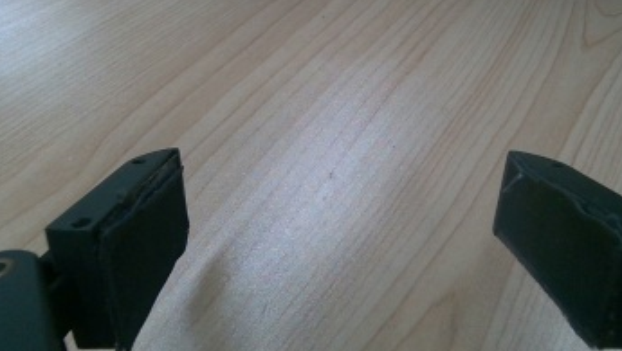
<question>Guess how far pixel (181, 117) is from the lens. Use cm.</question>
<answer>15.0</answer>
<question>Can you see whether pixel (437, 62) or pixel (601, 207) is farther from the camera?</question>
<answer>pixel (437, 62)</answer>
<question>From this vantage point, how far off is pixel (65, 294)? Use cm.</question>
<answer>6.8</answer>
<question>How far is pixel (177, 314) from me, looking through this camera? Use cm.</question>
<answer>11.5</answer>
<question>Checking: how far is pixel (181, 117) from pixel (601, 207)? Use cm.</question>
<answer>13.3</answer>
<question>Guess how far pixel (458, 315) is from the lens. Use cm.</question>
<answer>11.6</answer>
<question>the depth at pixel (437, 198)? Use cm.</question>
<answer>13.6</answer>
